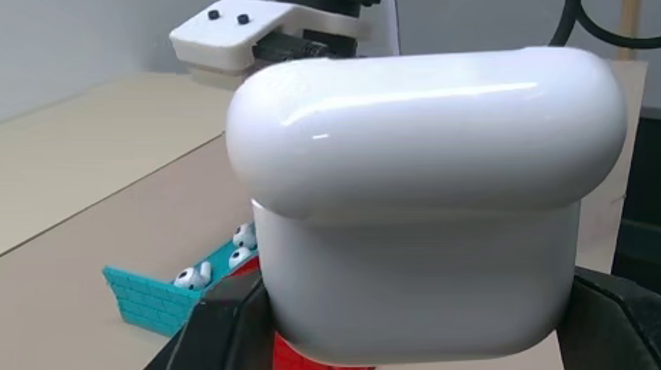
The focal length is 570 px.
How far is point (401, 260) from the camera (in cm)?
8.3
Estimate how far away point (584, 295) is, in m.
0.088
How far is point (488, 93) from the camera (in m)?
0.067
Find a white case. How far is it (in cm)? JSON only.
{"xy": [422, 196], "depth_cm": 7.0}
